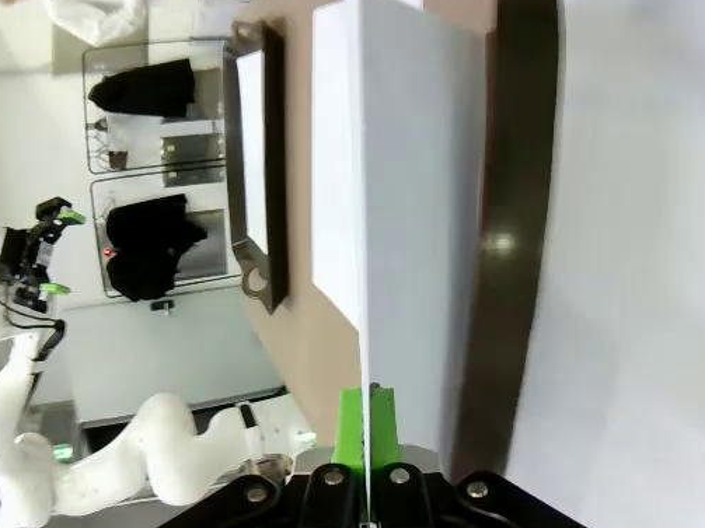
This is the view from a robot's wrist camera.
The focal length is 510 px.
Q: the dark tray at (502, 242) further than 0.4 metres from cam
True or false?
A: false
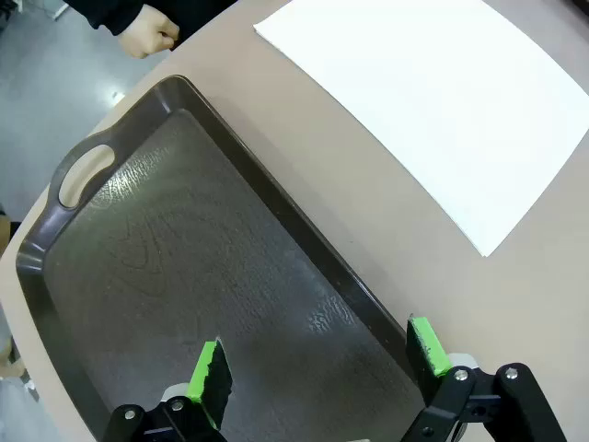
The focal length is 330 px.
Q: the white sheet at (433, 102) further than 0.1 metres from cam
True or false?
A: true
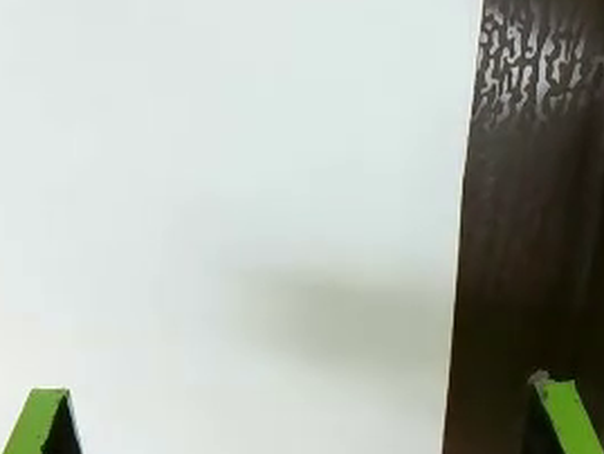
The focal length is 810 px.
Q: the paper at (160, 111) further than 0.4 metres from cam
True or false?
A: false
